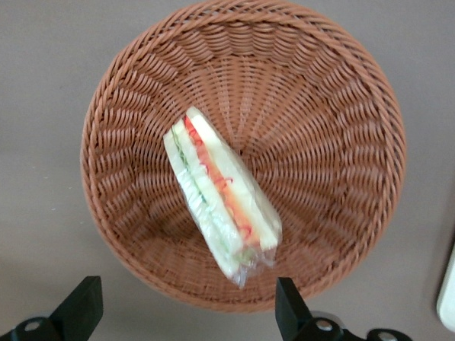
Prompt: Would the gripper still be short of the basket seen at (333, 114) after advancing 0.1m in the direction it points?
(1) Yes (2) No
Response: (1) Yes

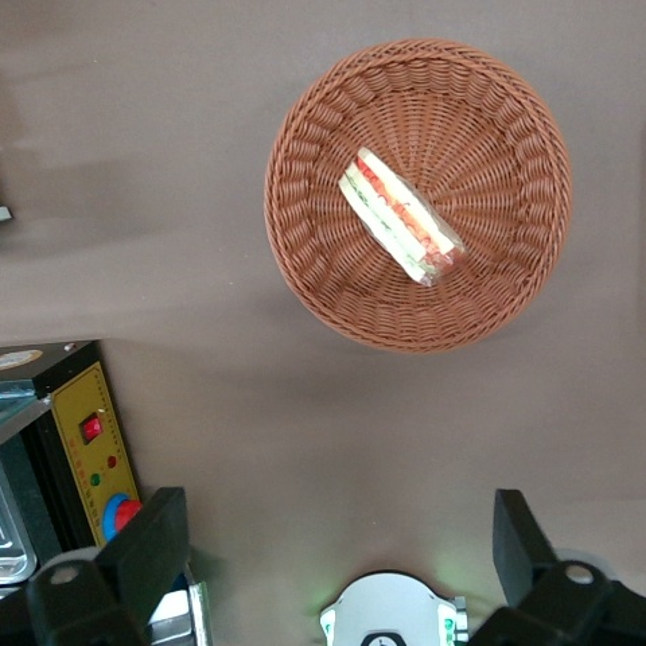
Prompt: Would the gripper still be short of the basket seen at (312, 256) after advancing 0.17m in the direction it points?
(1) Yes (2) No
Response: (1) Yes

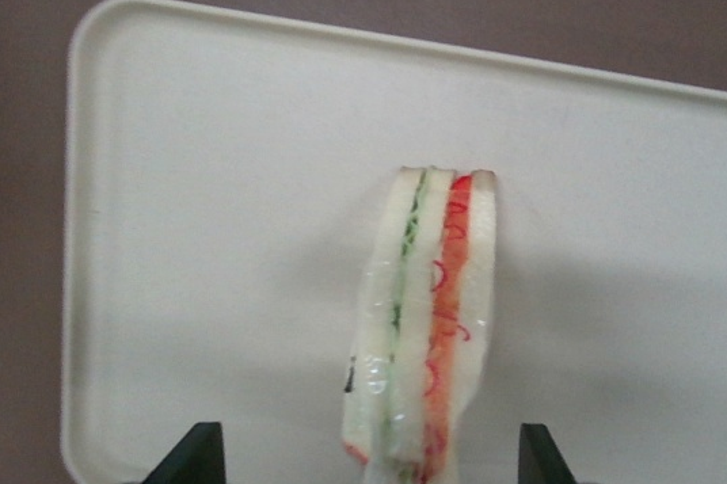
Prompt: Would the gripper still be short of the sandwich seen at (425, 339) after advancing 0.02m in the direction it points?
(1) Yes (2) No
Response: (1) Yes

